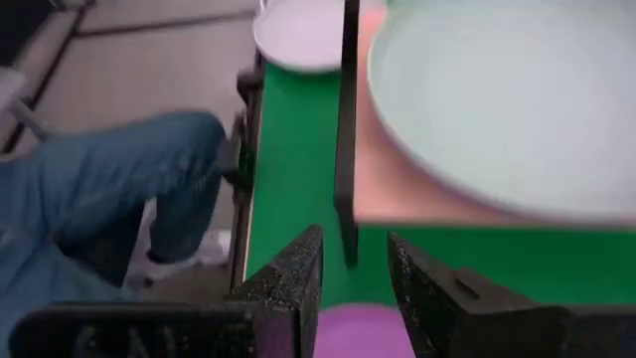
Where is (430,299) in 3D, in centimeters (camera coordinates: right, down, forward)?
(2.5, 2.6, 7.1)

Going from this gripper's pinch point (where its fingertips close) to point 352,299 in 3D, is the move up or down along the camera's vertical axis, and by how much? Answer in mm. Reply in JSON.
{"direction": "down", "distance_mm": 99}

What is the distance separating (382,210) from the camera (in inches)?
7.96

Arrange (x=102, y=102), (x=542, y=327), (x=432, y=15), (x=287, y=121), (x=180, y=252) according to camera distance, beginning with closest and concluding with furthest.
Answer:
(x=542, y=327) < (x=432, y=15) < (x=287, y=121) < (x=180, y=252) < (x=102, y=102)

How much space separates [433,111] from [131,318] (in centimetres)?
22.8

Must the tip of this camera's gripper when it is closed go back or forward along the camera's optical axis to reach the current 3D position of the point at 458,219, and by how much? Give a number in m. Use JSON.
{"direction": "forward", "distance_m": 0.084}

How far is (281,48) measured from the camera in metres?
0.474

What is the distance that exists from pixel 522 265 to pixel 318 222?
20.8 cm

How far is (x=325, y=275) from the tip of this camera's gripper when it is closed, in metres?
0.239

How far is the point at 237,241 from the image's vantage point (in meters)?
0.371

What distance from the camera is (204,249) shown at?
3.492ft

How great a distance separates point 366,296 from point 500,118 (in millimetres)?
202

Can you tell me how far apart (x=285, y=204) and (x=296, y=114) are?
12.7cm

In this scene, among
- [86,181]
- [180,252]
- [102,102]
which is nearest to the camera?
[86,181]

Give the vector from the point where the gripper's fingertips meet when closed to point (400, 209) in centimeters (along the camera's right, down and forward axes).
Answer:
(4.0, -0.1, 9.2)

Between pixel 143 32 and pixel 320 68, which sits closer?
pixel 320 68

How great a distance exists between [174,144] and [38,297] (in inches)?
12.99

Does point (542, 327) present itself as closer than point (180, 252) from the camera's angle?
Yes

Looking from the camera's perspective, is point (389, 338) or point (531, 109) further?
point (389, 338)

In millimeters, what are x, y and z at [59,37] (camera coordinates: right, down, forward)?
(-1722, -955, 2112)

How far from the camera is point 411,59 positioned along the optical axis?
24.1cm

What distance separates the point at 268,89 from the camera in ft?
1.498

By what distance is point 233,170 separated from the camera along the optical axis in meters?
0.355

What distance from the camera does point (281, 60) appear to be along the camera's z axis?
451 mm

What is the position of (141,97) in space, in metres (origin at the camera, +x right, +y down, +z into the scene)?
(-0.966, -0.454, 1.741)

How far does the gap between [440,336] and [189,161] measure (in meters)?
0.659

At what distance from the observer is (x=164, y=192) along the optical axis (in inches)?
27.42
